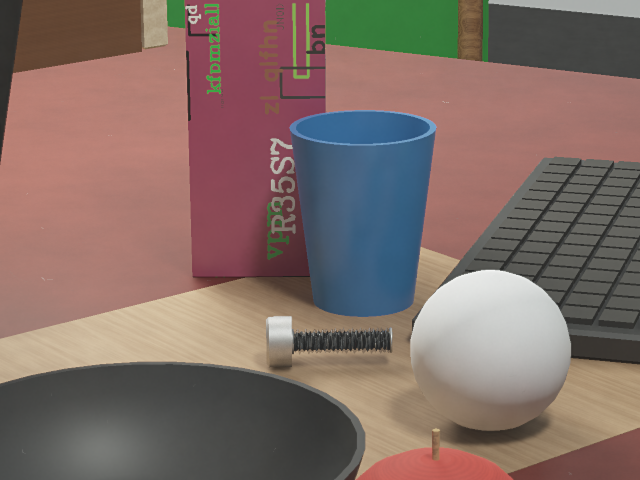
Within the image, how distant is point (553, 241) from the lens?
3.598 ft

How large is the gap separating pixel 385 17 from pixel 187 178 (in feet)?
3.686

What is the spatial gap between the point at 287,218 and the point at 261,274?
0.107 feet

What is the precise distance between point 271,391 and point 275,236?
0.274 m

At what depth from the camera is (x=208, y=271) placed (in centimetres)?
109.8

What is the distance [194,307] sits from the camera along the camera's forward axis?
41.52 inches

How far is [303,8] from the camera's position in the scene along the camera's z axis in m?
1.058

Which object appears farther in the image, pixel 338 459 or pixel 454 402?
pixel 454 402

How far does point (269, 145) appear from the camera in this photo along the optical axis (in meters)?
1.079

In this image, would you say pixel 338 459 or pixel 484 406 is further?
pixel 484 406

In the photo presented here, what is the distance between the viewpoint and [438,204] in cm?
122.6

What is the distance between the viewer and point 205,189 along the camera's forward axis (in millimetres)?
1085

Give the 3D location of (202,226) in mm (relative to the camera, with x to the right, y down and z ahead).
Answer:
(-60, -7, 1091)

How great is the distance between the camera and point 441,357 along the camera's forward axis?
869 mm

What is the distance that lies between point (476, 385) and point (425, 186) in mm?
189

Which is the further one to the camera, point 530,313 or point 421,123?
point 421,123

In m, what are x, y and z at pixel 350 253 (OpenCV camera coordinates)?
(0.015, 0.006, 1.026)

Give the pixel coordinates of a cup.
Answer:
[363,206]
